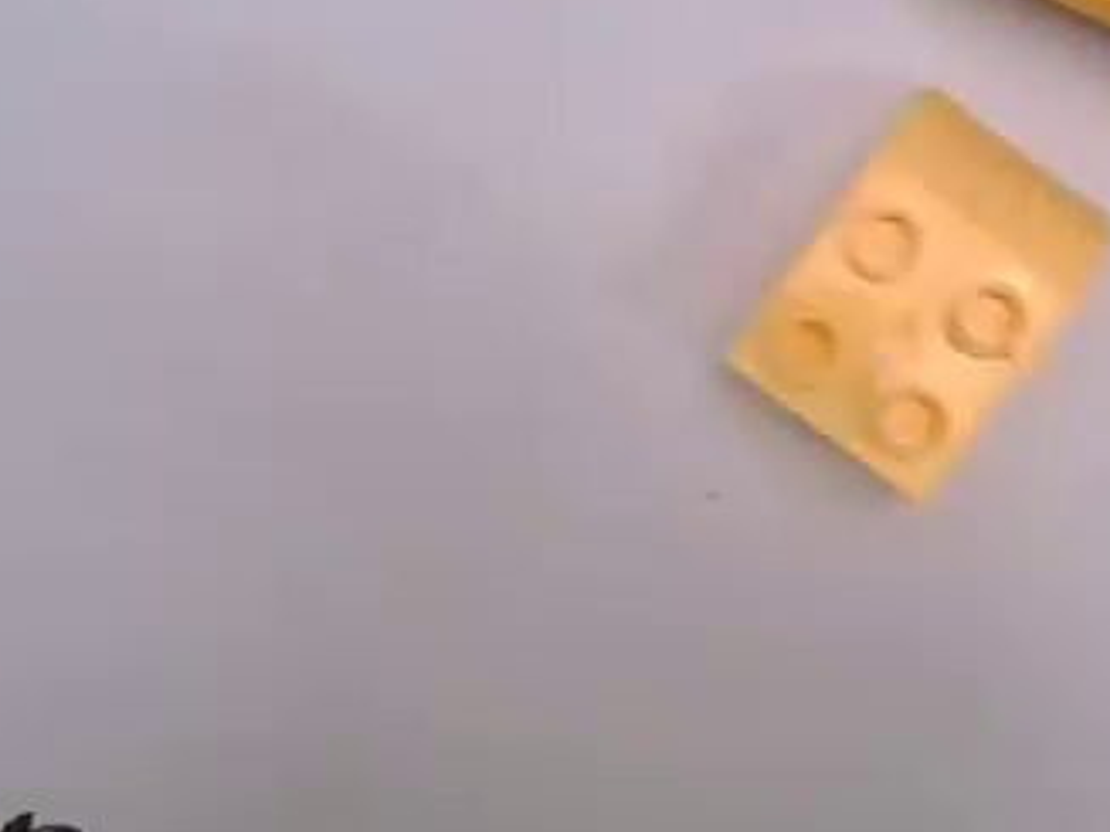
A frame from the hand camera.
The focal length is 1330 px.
Judging by the image, how wide do you think the pale-yellow plastic block at (921,307) is, in millimetres? Digits only. 43
